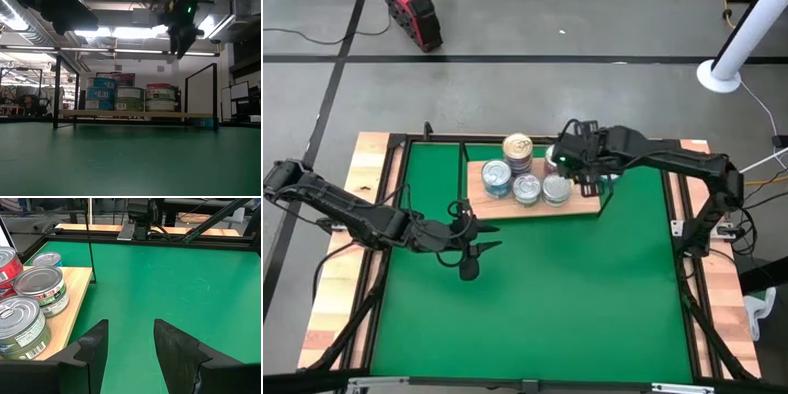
the shelf @ <72, 295> z distance from camera = 36 cm
measured distance the shelf @ <72, 295> to the spot at pixel <174, 269> = 30 cm
estimated depth of the spot at pixel <52, 283> = 29 cm
the spot at pixel <128, 303> z-depth = 41 cm
further back: the spot at pixel <156, 380> or the spot at pixel <58, 261> = the spot at pixel <58, 261>
the spot at pixel <8, 309> distance from viewpoint = 25 cm
distance from camera to the spot at pixel <174, 269> = 52 cm
